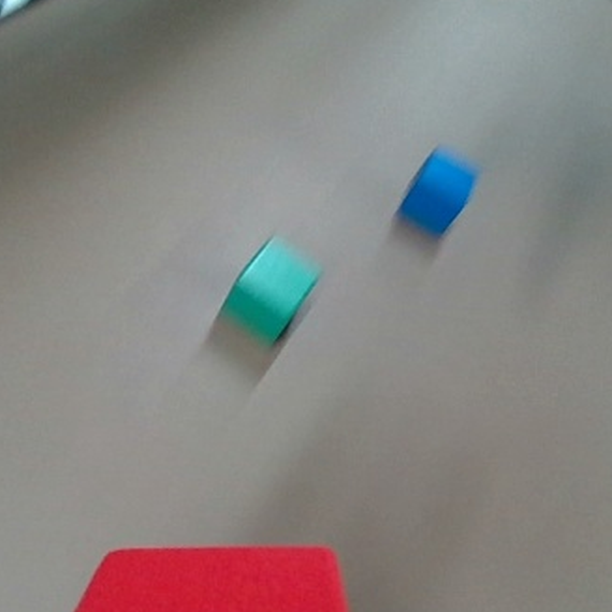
### When the blue block @ 442,186 and the green cube @ 272,285 are slid together sideways, which edge of the green cube @ 272,285 makes contact, right or left?
Right

### Someone meant to say 'the left one' of the green cube @ 272,285 and the blue block @ 442,186, as the camera sees them, but said 'the right one' by mistake. Which did they intend, the green cube @ 272,285 or the blue block @ 442,186?
The green cube

